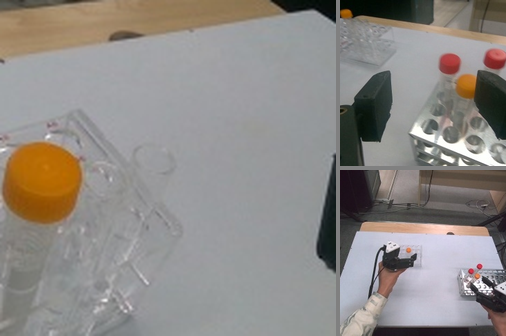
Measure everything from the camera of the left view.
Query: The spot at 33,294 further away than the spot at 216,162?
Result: no
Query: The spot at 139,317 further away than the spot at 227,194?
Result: no
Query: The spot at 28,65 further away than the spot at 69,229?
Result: yes
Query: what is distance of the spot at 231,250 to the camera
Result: 28.9 centimetres.
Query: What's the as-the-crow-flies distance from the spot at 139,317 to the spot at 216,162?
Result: Best guess: 14.0 centimetres.
